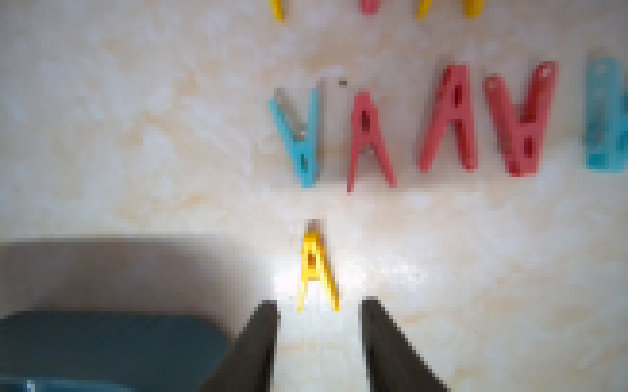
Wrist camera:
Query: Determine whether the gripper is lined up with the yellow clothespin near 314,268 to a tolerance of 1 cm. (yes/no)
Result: no
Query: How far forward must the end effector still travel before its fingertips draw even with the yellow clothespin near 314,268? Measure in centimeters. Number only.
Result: 5.0
